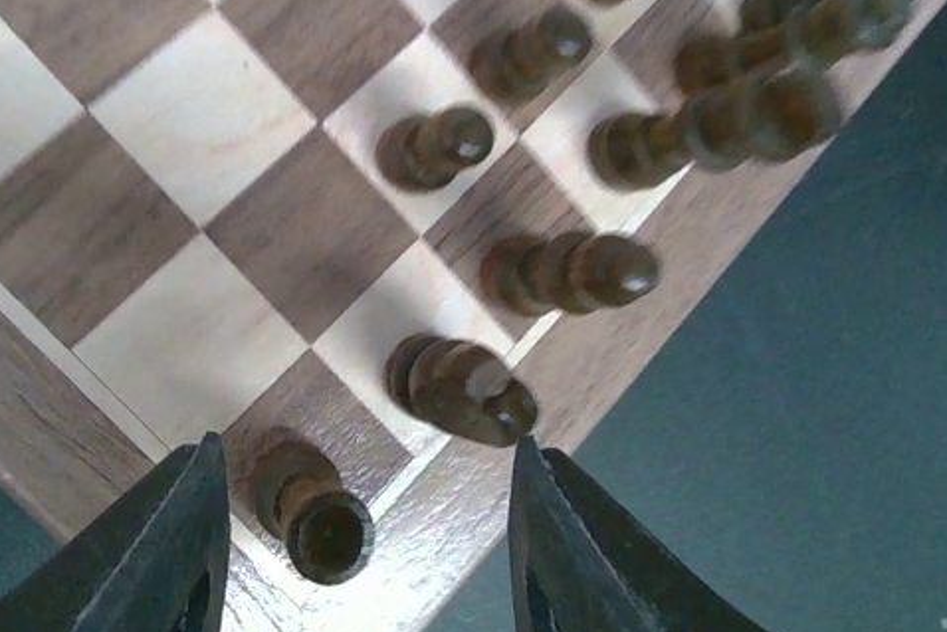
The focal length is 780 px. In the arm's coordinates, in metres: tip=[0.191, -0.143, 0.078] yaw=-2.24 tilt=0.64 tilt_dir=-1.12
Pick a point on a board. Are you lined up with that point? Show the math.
Board: pixel (98, 4)
Spot straight below the gripper: (290, 429)
Offset right in the picture ≈ -0.037 m
Offset up in the picture ≈ 0.076 m
Picture right, in the arm's axes = (cos(yaw), sin(yaw)) = (cos(-2.24), sin(-2.24)) = (-0.620, -0.784)
Picture up, in the arm's axes = (-sin(yaw), cos(yaw)) = (0.784, -0.620)
Move = offset right * picture right + offset up * picture up = -0.037 * (-0.620, -0.784) + 0.076 * (0.784, -0.620) = (0.083, -0.018) m
Goal = tip + move = (0.191, -0.143) + (0.083, -0.018) = (0.274, -0.161) m
Length of the move = sqrt(0.083^2 + (-0.018)^2) = 0.085 m
Lined up (within 0.02 m)? 0.085 >= 0.02, so no
